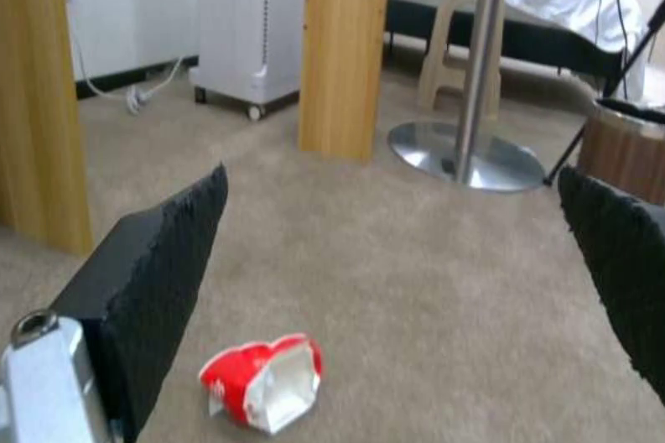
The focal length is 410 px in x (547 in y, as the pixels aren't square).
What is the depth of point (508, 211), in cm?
113.1
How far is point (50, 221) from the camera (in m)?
0.735
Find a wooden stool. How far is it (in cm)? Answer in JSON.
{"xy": [345, 1], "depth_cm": 117.2}
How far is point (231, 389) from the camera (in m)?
0.495
